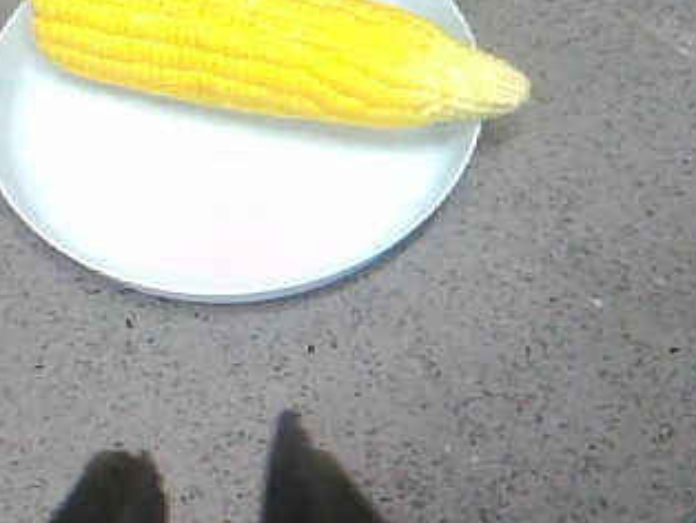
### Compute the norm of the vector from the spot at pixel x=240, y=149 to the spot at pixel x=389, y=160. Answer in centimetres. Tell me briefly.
Roughly 5.4 centimeters.

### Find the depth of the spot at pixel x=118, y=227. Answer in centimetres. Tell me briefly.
37.3 centimeters from the camera.

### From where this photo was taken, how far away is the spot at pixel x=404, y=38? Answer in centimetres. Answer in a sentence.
That's 36.8 centimeters.

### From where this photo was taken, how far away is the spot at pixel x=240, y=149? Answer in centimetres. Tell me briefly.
Estimated at 39.7 centimeters.

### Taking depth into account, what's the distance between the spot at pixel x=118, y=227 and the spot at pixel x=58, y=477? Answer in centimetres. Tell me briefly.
Straight line: 9.2 centimeters.

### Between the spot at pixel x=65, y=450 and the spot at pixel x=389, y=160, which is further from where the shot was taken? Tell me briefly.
The spot at pixel x=389, y=160, by depth.

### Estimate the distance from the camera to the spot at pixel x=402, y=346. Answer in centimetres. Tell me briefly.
Roughly 35.8 centimeters.

